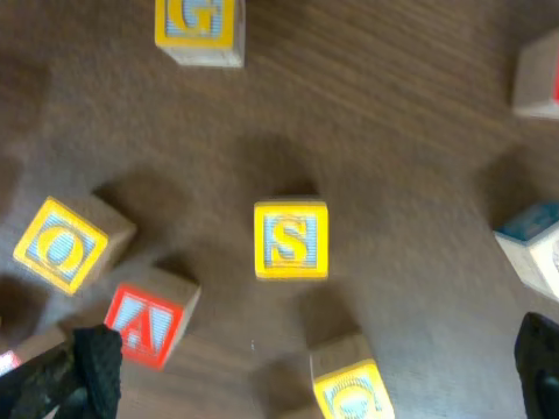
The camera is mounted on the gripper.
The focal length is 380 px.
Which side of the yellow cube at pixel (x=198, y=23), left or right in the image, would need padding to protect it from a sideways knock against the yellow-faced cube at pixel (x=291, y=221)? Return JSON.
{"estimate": "right"}
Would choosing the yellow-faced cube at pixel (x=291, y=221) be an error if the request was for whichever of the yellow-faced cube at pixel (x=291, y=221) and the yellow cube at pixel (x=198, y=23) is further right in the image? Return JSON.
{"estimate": "no"}
